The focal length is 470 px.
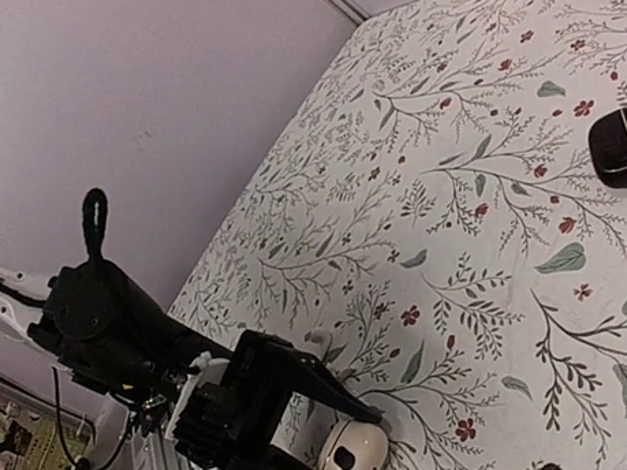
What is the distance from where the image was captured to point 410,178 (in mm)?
426

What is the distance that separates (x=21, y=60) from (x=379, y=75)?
619 millimetres

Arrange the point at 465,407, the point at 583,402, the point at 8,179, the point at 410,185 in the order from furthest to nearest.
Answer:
the point at 8,179
the point at 410,185
the point at 465,407
the point at 583,402

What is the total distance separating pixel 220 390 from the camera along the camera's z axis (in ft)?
0.75

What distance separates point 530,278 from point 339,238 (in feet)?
0.77

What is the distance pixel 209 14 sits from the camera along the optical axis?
31.40 inches

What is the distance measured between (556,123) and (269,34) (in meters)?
0.68

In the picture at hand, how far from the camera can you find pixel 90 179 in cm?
77.9

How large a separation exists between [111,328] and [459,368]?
0.21 meters

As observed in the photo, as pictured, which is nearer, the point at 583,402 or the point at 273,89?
the point at 583,402

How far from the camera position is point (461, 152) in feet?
1.26

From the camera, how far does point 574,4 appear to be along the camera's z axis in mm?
353

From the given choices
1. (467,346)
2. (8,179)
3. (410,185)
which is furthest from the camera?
(8,179)

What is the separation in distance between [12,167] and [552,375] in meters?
0.85

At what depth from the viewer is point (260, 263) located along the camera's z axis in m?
0.60

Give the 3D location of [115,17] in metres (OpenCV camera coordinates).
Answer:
(-0.359, -0.397, 0.732)

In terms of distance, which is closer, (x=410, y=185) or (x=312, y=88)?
(x=410, y=185)

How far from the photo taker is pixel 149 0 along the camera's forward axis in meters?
0.75

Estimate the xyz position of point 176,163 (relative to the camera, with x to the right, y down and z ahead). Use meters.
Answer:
(-0.254, -0.135, 0.837)

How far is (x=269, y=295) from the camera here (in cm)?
53.0

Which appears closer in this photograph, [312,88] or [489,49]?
[489,49]

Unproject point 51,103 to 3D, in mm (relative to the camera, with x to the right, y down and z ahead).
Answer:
(-467, -240, 721)

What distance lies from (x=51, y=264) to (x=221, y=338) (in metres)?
0.42
